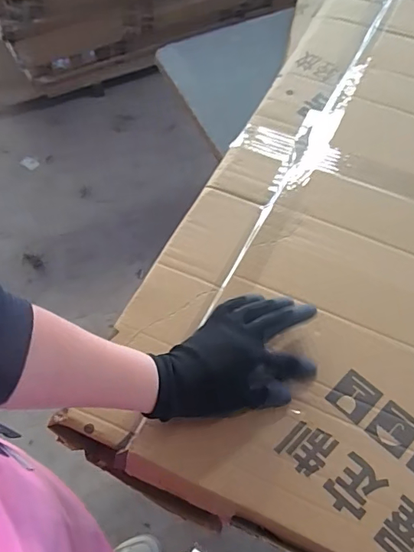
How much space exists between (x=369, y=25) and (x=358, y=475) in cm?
66.0

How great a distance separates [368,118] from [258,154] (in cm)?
15.7

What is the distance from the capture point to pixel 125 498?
109.6 centimetres

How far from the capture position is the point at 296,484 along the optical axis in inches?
14.56

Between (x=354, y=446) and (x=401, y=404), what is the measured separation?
2.54 inches

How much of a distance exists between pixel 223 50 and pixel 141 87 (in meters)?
1.030

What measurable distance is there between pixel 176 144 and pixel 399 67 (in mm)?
1154

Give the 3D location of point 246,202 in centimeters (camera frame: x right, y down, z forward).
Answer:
(5.0, -7.7, 57.1)

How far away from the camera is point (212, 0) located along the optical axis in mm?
1996

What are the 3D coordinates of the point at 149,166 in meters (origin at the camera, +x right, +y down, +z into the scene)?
(-0.185, -0.341, 1.721)

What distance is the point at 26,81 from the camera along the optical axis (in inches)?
73.58

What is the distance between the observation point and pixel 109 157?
1822mm

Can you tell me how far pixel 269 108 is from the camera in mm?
663

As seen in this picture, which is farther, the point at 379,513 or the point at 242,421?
the point at 242,421

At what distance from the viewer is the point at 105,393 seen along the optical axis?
35.1 centimetres

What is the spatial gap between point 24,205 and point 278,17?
3.447 ft

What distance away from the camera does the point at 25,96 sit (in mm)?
1887

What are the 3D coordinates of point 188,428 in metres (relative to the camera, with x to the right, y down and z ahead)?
(-0.017, 0.147, 0.412)

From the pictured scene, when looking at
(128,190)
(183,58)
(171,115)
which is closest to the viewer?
(183,58)

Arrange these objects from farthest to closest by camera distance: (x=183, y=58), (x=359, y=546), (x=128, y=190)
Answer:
(x=128, y=190), (x=183, y=58), (x=359, y=546)

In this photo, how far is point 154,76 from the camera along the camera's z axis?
1957mm

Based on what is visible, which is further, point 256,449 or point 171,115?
point 171,115

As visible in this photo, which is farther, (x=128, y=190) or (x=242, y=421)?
(x=128, y=190)
